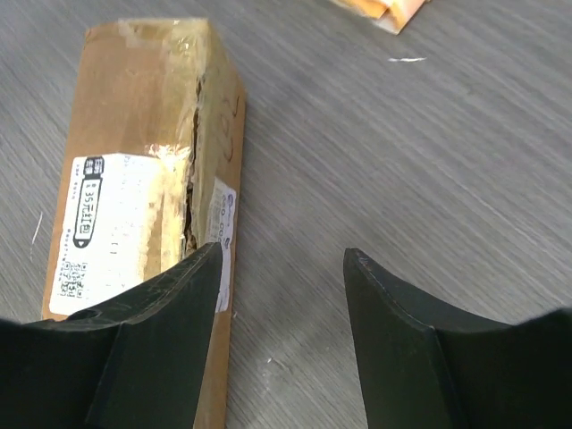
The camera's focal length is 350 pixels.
### Quick one: depth of the point at [378, 138]? Use mm. Leave out the unit.
227

### If I'm looking through this camera, how far away is the point at [212, 201]? Use mm. Leave out the unit.
181

### Quick one: depth of the point at [139, 185]? Use mm. Leave out the unit.
161

